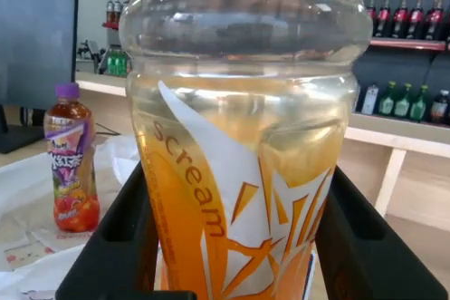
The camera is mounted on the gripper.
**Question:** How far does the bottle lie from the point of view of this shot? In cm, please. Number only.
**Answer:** 40.4

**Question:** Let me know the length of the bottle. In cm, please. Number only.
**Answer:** 21.6

